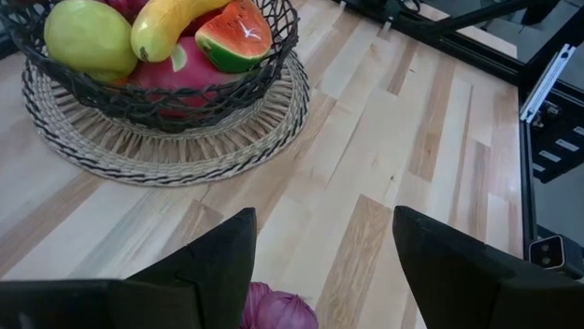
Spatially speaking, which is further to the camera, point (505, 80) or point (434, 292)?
point (505, 80)

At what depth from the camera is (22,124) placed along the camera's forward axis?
1.149 ft

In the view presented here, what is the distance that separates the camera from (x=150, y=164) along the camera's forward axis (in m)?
0.349

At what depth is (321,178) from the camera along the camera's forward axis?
393mm

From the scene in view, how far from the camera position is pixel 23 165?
0.323 m

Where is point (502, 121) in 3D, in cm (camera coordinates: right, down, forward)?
(39.2, -8.1, 55.3)

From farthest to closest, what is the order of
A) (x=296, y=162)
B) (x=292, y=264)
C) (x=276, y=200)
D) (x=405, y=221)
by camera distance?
(x=296, y=162) → (x=276, y=200) → (x=292, y=264) → (x=405, y=221)

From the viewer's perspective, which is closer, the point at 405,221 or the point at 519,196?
the point at 405,221

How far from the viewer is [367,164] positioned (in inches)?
16.66

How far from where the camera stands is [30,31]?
12.23 inches

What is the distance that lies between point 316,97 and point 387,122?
0.121m

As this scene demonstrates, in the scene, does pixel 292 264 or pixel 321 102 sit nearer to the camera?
pixel 292 264

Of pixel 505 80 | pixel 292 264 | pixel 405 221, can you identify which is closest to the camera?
pixel 405 221

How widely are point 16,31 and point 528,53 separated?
33.13 inches

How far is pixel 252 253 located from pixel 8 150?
374 mm

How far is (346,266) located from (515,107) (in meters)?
0.512

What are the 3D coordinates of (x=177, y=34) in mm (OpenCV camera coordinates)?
(-112, -127, 297)

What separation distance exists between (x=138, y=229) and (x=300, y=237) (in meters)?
0.170

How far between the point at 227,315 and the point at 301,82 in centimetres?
44.3

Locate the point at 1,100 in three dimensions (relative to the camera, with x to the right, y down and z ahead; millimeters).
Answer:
(-344, -76, 362)

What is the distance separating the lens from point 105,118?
1.216 ft

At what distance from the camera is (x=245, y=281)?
0.091 metres

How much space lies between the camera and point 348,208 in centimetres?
37.6
